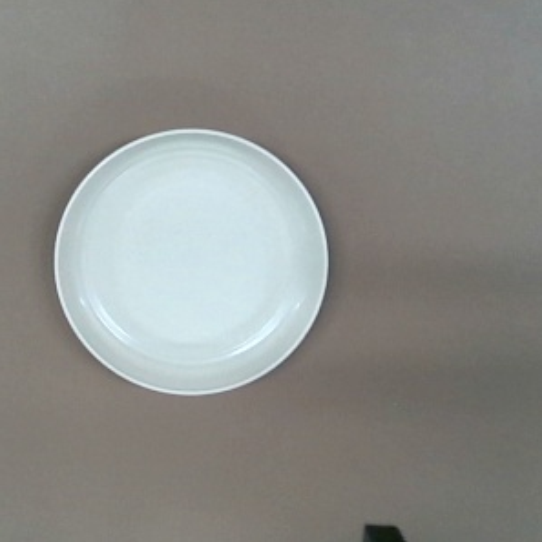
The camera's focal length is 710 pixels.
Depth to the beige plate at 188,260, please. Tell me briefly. Maybe 53.4 centimetres.
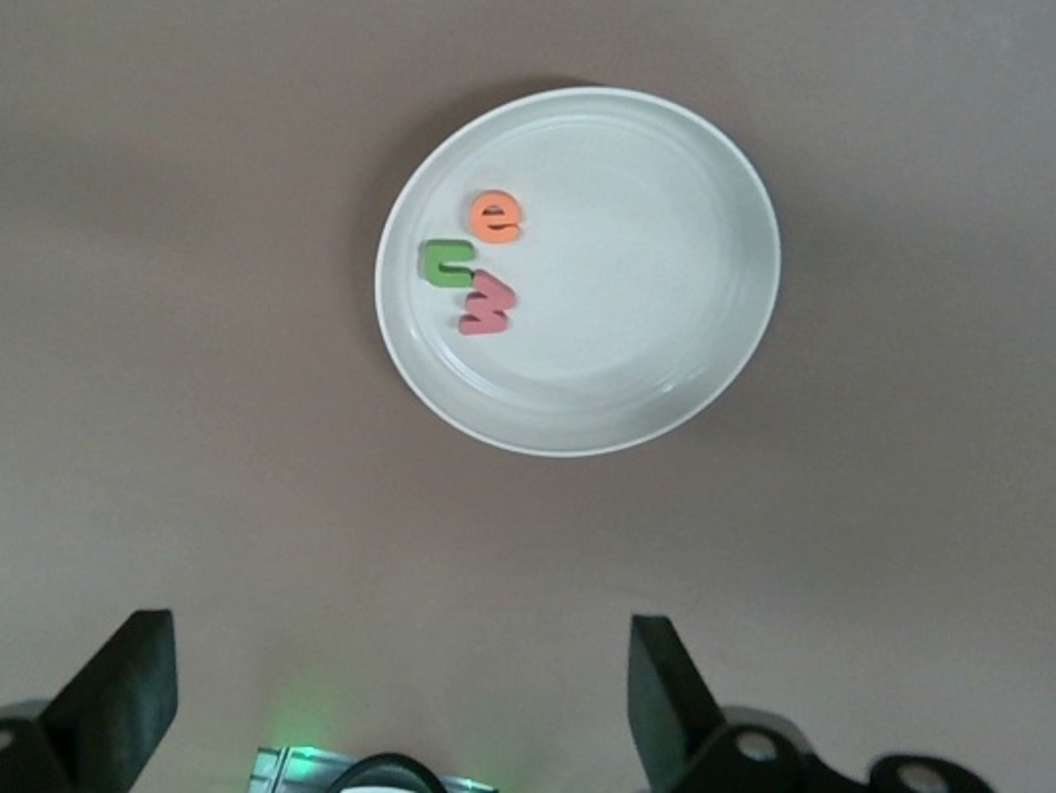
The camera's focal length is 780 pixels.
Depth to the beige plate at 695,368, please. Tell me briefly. Maybe 41.4 centimetres.
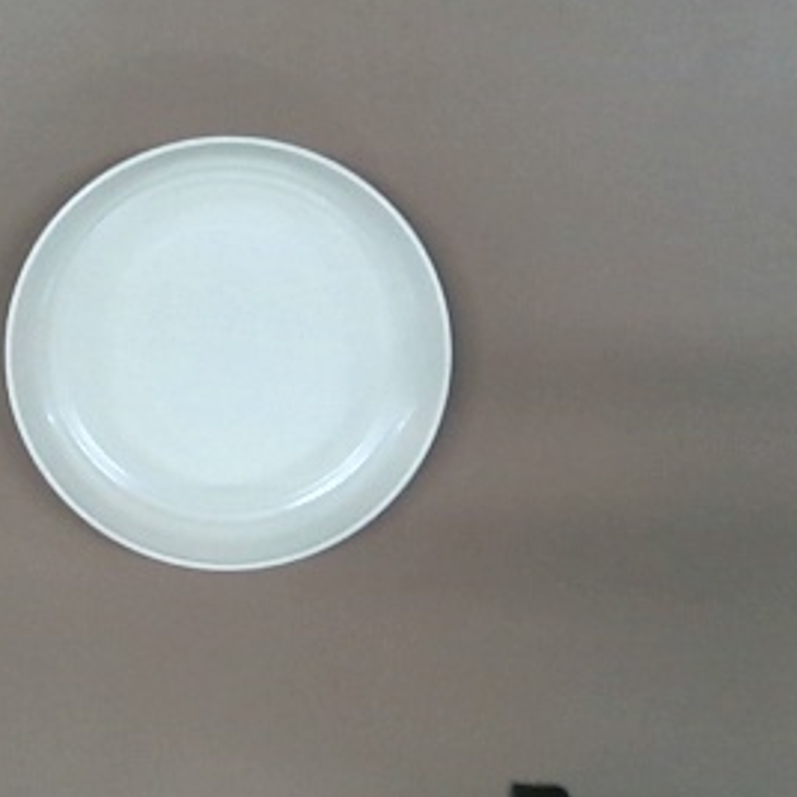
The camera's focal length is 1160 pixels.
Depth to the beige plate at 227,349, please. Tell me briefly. Maybe 53.4 centimetres.
